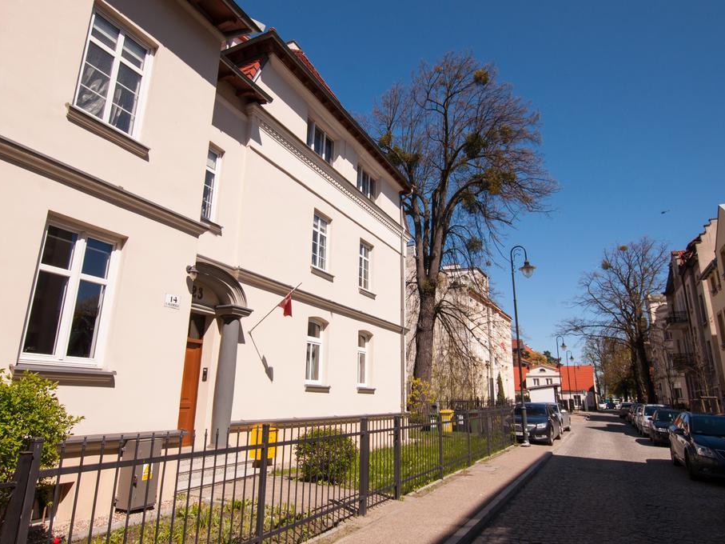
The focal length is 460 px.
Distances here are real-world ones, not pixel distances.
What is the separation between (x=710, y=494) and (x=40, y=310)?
12.7 metres

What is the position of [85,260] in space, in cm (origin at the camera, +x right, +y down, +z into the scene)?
(-417, -18, 702)

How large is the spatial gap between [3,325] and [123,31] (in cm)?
527

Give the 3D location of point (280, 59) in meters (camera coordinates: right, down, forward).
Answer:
(-2.29, -5.92, 12.93)

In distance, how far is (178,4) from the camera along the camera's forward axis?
8894mm

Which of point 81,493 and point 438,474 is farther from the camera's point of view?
point 438,474

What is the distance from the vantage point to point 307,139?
14607 mm

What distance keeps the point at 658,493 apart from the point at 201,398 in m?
9.74

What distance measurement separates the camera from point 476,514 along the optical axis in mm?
7280

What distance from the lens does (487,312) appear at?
25.9m

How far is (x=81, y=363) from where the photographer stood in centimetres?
670

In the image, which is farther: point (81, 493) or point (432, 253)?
point (432, 253)

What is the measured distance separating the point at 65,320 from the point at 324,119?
10.7 meters

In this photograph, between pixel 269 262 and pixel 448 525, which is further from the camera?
pixel 269 262

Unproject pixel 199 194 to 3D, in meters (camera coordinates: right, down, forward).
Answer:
(-3.16, -1.50, 9.01)

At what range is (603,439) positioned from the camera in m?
22.3

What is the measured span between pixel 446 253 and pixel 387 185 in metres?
5.25

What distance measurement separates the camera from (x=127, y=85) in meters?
8.03

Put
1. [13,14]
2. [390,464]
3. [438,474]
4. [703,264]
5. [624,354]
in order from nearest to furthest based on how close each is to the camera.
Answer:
[13,14], [390,464], [438,474], [703,264], [624,354]

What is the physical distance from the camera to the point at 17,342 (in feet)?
19.5

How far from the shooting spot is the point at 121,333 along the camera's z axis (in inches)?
283

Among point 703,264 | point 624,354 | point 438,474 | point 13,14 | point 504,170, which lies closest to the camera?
point 13,14

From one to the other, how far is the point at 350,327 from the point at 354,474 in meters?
7.87
